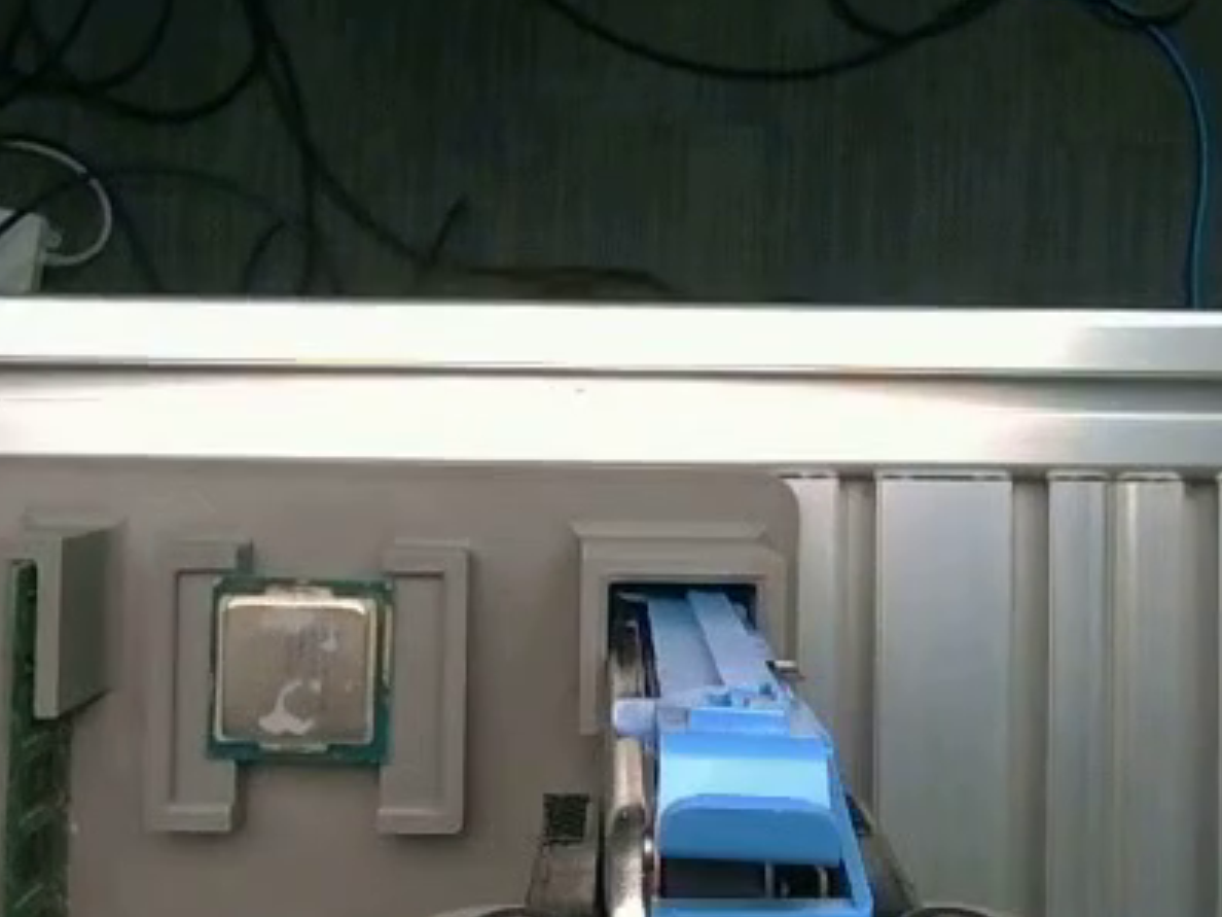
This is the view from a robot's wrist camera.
the power strip vs the processor chip nearer camera: processor chip
the processor chip width (millimetres): 36
dist the pale table rail near [643, 341] to the power strip near [7, 251] (millimetres): 973
d(the grey parts tray near [118, 520], the processor chip near [297, 668]) (millimetres): 51
the grey parts tray depth (millimetres): 258
